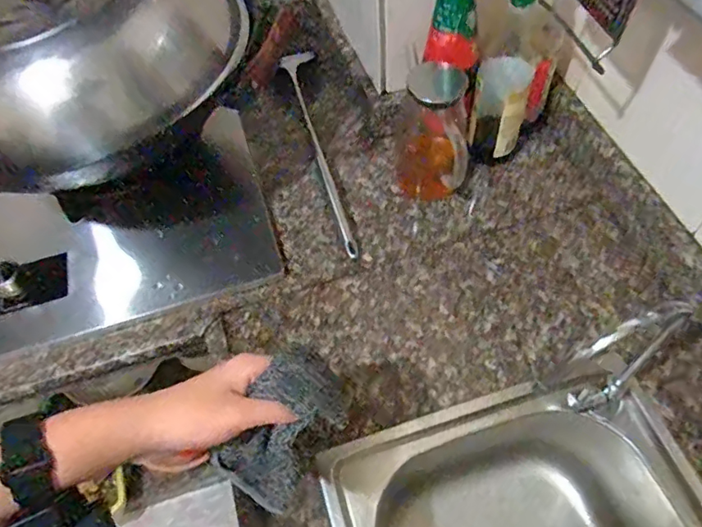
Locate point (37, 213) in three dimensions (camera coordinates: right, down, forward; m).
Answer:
(-0.529, -0.084, 0.912)

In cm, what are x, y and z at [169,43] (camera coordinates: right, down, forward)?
(-19.8, -24.1, 59.0)

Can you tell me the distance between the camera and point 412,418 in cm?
56.8

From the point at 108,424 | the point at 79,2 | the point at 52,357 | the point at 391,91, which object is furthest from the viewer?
the point at 391,91

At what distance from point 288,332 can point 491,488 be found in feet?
1.073

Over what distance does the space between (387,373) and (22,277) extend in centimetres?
44.8

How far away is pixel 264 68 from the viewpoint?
792 mm

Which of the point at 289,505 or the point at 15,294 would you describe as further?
the point at 15,294

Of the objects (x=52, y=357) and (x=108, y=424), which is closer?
(x=108, y=424)

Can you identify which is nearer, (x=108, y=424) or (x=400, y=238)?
(x=108, y=424)

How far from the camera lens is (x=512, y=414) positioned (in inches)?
22.90

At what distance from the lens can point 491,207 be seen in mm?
713

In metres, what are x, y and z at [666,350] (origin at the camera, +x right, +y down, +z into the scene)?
(0.340, 0.093, 0.582)

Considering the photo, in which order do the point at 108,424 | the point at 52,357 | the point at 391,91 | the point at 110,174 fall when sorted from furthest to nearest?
the point at 391,91 > the point at 52,357 > the point at 110,174 > the point at 108,424

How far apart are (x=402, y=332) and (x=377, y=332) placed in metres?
0.028

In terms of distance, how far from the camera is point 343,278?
0.665 meters

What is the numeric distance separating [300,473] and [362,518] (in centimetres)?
7.5

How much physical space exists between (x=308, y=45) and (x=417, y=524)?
0.700 m

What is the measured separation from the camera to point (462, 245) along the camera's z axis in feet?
2.240

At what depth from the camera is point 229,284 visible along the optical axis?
25.89 inches

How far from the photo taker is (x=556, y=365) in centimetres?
59.0

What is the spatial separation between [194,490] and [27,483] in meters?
1.080

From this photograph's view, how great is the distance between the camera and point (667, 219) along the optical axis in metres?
0.614
